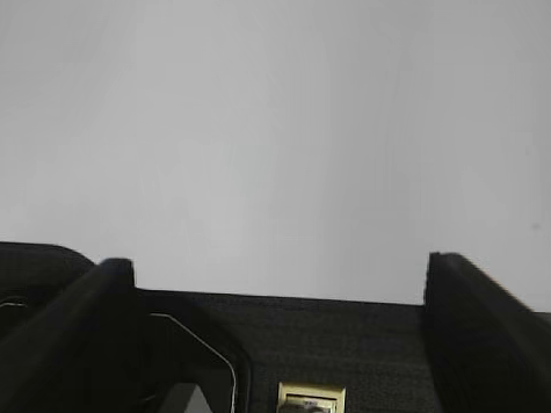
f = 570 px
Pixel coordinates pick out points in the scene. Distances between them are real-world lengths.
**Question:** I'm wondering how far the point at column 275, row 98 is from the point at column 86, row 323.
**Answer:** That's roughly 0.291m.

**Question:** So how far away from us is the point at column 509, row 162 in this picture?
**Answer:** It's 0.366m away.

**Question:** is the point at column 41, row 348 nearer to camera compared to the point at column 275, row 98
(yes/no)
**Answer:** Yes.

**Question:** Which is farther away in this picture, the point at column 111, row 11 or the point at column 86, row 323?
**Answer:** It's the point at column 111, row 11.

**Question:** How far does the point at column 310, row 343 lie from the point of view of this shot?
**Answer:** 0.971m or so.

